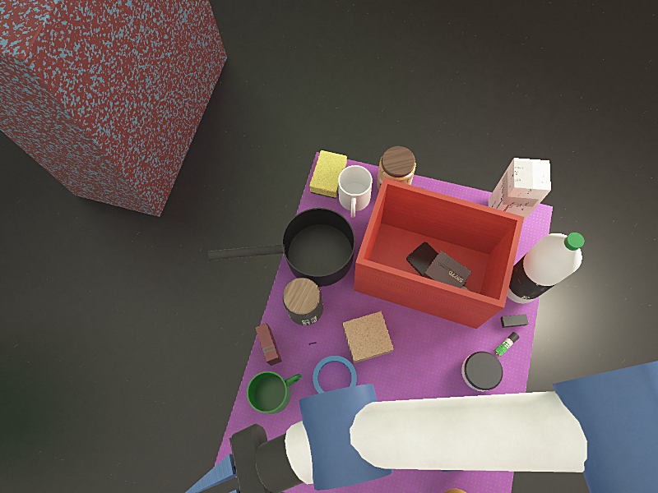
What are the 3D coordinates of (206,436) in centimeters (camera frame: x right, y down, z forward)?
(-43.1, 66.7, 178.7)

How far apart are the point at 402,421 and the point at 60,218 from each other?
192.7 centimetres

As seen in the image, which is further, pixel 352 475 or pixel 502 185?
pixel 502 185

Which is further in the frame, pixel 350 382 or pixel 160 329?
pixel 160 329

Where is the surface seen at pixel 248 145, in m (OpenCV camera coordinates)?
(-0.343, -0.430, 2.181)

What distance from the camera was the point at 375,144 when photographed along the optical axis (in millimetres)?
2165

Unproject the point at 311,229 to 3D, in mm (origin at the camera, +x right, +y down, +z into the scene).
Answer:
(-45, -42, 1285)

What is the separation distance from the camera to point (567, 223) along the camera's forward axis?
2018 mm

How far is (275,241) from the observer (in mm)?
2028

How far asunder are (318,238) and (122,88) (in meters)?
0.854

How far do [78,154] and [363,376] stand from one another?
1194mm

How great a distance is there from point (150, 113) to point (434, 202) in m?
1.177

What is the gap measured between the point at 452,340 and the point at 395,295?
17.8 cm

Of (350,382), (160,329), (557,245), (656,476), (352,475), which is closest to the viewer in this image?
(656,476)

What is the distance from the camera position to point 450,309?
3.651 feet

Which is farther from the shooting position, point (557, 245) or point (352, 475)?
point (557, 245)

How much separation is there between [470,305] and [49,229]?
1771mm

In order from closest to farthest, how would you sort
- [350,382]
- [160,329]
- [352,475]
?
[352,475] → [350,382] → [160,329]

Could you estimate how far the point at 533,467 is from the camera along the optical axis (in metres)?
0.533

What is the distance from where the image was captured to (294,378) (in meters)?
1.093

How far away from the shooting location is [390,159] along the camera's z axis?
3.947 ft

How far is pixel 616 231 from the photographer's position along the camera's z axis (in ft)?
6.565

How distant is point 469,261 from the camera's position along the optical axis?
1245 millimetres
